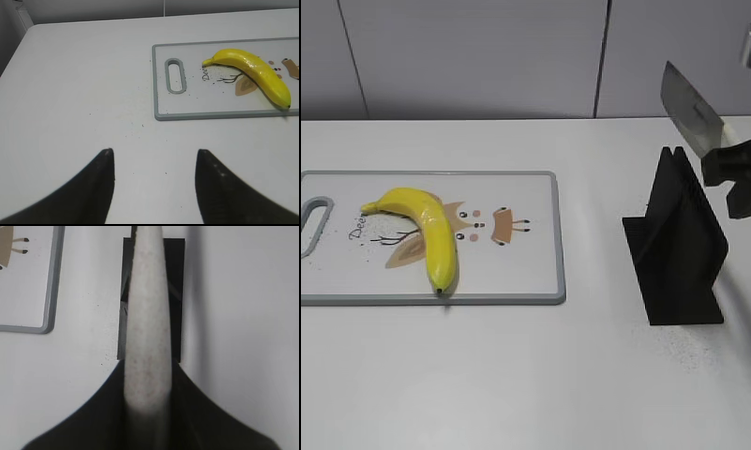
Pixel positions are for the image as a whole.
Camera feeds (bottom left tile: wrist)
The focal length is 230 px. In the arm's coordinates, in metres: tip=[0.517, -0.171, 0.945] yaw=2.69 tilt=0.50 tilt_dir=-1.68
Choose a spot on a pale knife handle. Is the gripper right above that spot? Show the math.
Pale knife handle: pixel (147, 319)
Where the gripper would land: (148, 377)
Gap right in the image ≈ 0.005 m
Gap up in the image ≈ 0.028 m
Image right, in the arm's axes = (cos(yaw), sin(yaw)) = (cos(2.69), sin(2.69)) = (-0.900, 0.436)
Image up, in the arm's axes = (-sin(yaw), cos(yaw)) = (-0.436, -0.900)
Move = gap right × image right + gap up × image up = 0.005 × (-0.900, 0.436) + 0.028 × (-0.436, -0.900) = (-0.017, -0.023) m
Goal = tip + move = (0.517, -0.171) + (-0.017, -0.023) = (0.500, -0.194) m
Length of the move = √((-0.017)² + (-0.023)²) = 0.029 m
Lined up (within 0.02 m)? 0.029 ≥ 0.02, so no
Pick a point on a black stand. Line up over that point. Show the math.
Black stand: pixel (177, 296)
Where the gripper would land: (148, 377)
Gap right in the image ≈ 0.012 m
Gap up in the image ≈ 0.068 m
Image right, in the arm's axes = (cos(yaw), sin(yaw)) = (cos(2.69), sin(2.69)) = (-0.900, 0.436)
Image up, in the arm's axes = (-sin(yaw), cos(yaw)) = (-0.436, -0.900)
Move = gap right × image right + gap up × image up = 0.012 × (-0.900, 0.436) + 0.068 × (-0.436, -0.900) = (-0.040, -0.056) m
Goal = tip + move = (0.517, -0.171) + (-0.040, -0.056) = (0.477, -0.227) m
Length of the move = √((-0.040)² + (-0.056)²) = 0.069 m
Lined up before moving (within 0.02 m)? 0.069 ≥ 0.02, so no
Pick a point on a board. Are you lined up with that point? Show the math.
Board: pixel (28, 296)
Where the gripper would land: (148, 377)
Gap right in the image ≈ -0.179 m
Gap up in the image ≈ 0.076 m
Image right, in the arm's axes = (cos(yaw), sin(yaw)) = (cos(2.69), sin(2.69)) = (-0.900, 0.436)
Image up, in the arm's axes = (-sin(yaw), cos(yaw)) = (-0.436, -0.900)
Move = gap right × image right + gap up × image up = -0.179 × (-0.900, 0.436) + 0.076 × (-0.436, -0.900) = (0.128, -0.146) m
Goal = tip + move = (0.517, -0.171) + (0.128, -0.146) = (0.645, -0.317) m
Length of the move = √(0.128² + (-0.146)²) = 0.194 m
Lined up (within 0.02 m)? 0.194 ≥ 0.02, so no
